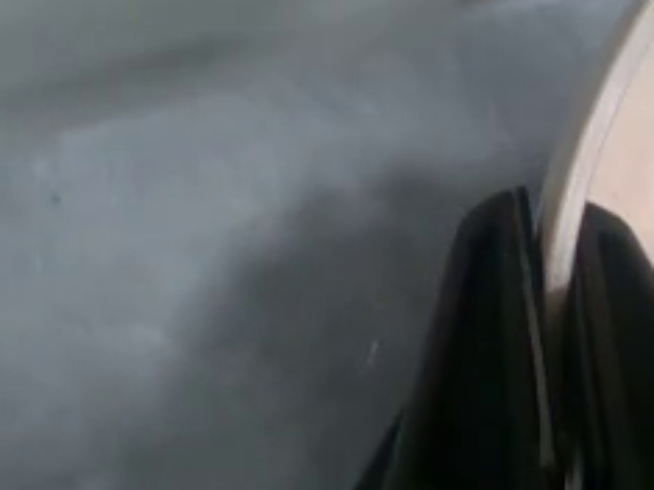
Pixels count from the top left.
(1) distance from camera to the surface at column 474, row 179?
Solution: About 71.3 centimeters.
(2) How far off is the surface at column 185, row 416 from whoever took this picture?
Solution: About 70.8 centimeters.
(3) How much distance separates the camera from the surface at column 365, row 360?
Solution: About 71.0 centimeters.
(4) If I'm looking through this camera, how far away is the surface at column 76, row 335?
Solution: About 70.2 centimeters.
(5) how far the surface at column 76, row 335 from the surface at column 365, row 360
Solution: About 21.3 centimeters.
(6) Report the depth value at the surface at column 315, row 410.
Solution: About 71.1 centimeters.
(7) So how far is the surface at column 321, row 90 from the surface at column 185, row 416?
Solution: About 26.7 centimeters.
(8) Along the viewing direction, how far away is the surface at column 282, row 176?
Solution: About 70.3 centimeters.
